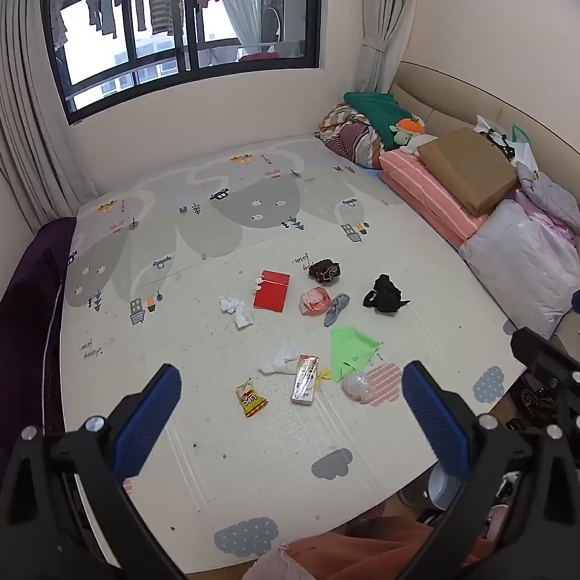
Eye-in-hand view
Would taping a card over the right half of the image leave the cardboard box seen at (x=466, y=170) mostly uncovered?

no

Suppose the photo is turned upside down. Does the brown scrunchie end up nearer the top than the yellow snack packet seen at (x=250, y=397)?

no

After turning the picture upside down, would the yellow snack packet seen at (x=250, y=397) end up nearer the top edge than the brown scrunchie?

yes

